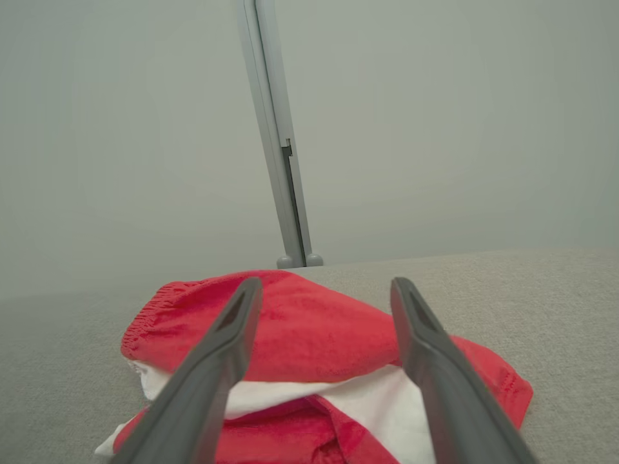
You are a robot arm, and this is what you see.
The spot at pixel <409, 211> has a depth from the camera of 26.9 inches.
In camera coordinates, the spot at pixel <494, 198> has a depth of 25.7 inches.
The spot at pixel <462, 268> is at a depth of 13.9 inches.
From the viewpoint, the spot at pixel <400, 42> is farther than the spot at pixel <423, 359> by approximately 19.8 inches.
The spot at pixel <289, 224> has a depth from the camera of 28.9 inches.
The depth of the spot at pixel <544, 354> is 8.4 inches.
The Euclidean distance from the spot at pixel <409, 211> to the spot at pixel <462, 268> measures 13.5 inches.
